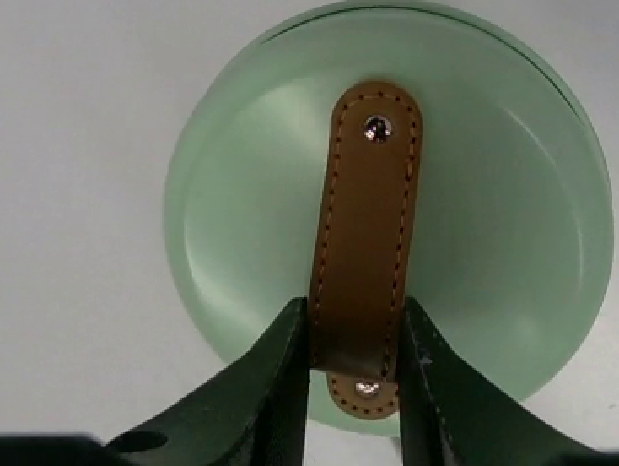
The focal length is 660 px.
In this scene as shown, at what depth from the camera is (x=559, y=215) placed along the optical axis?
13.7 cm

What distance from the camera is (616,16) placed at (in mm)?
265

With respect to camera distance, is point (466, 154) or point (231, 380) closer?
point (231, 380)

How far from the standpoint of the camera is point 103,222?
41.1 centimetres

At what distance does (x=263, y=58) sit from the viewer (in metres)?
0.141

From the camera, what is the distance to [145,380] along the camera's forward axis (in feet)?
1.381

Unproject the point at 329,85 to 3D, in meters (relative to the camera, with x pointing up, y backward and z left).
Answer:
(0.031, -0.136, -0.004)

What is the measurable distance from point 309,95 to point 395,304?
4.8 cm

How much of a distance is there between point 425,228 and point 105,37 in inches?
11.83

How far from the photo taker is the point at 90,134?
402 millimetres

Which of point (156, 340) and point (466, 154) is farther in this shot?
point (156, 340)

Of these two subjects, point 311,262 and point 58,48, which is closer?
point 311,262

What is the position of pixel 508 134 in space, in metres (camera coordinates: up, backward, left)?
(0.020, -0.133, -0.041)

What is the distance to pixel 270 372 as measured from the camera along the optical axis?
102 mm

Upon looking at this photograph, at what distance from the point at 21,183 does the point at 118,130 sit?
8.9cm

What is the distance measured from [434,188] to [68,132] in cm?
32.4

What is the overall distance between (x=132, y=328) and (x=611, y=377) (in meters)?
0.276

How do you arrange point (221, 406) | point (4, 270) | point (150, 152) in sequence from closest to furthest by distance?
point (221, 406)
point (150, 152)
point (4, 270)

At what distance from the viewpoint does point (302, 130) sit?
14.1 cm

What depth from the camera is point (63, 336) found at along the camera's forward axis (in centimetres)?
44.5

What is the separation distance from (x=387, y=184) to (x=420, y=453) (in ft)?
0.184

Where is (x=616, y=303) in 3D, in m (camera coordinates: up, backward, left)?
(-0.032, -0.286, -0.138)

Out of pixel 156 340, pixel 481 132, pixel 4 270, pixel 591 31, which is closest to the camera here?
pixel 481 132
